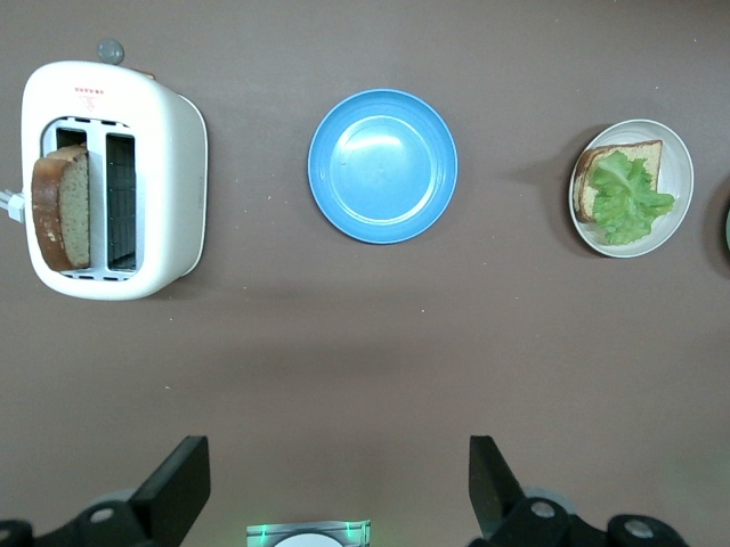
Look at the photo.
- Any idea how wide the blue plate is? (in cm) Roughly is fine. Return JSON.
- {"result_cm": 20}
- Depth of the toaster at (x=143, y=133) from the viewer? (in cm) Roughly is fine. Return JSON.
- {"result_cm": 41}
- What's the camera depth reading for the blue plate? (in cm) Roughly is fine. Return JSON.
- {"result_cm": 59}
- What is the longest measurement of the slice at (x=59, y=185)? (in cm) Roughly is fine. Return JSON.
- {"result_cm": 11}
